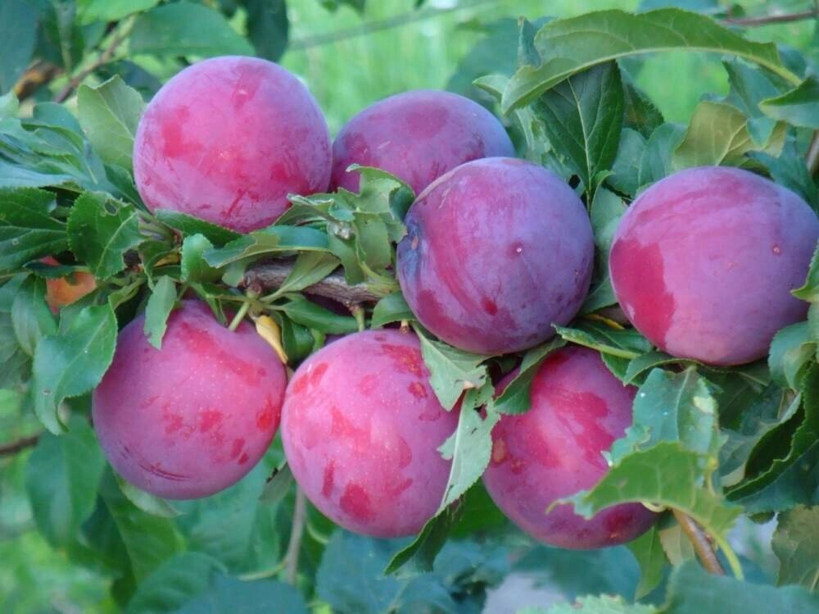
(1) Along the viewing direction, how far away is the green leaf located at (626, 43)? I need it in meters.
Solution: 0.364 metres, roughly.
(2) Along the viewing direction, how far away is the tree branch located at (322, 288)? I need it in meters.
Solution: 0.409 metres or so.
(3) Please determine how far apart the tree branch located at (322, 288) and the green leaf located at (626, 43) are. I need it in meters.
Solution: roughly 0.106 metres
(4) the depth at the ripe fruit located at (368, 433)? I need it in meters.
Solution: Somewhere near 0.383 metres.
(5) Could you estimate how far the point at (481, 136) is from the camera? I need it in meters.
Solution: About 0.421 metres.
